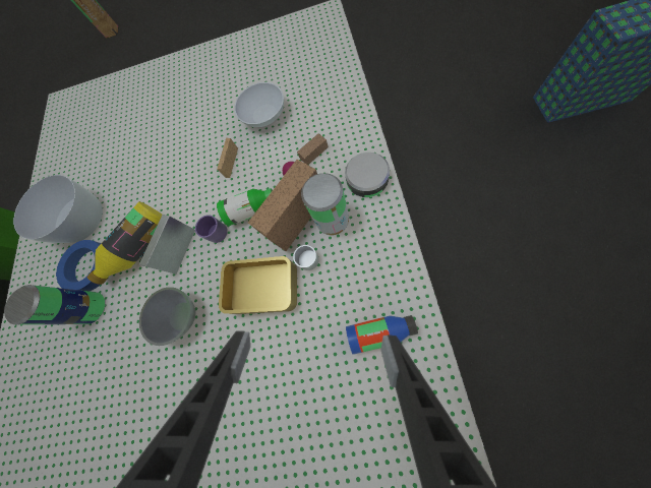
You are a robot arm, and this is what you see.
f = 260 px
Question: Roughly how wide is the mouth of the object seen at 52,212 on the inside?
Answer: 14.8 centimetres

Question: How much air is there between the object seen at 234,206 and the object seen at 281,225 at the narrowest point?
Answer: 3.0 centimetres

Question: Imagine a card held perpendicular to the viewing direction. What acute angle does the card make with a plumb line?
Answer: 71°

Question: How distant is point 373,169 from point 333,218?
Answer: 14.4 centimetres

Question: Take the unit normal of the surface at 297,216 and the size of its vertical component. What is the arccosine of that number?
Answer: 90°

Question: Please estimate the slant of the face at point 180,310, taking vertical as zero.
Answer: 89°

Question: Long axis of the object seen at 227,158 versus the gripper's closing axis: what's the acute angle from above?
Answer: 83°

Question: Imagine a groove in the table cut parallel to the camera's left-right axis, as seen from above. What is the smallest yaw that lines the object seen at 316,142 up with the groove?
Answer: 42°

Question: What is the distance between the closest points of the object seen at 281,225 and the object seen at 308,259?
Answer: 2.7 centimetres

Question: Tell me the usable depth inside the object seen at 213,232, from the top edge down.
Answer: 3.9 centimetres

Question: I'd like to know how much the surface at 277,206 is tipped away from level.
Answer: 0°

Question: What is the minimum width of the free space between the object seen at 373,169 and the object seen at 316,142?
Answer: 7.5 centimetres

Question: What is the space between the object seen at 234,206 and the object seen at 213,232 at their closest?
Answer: 1.1 centimetres

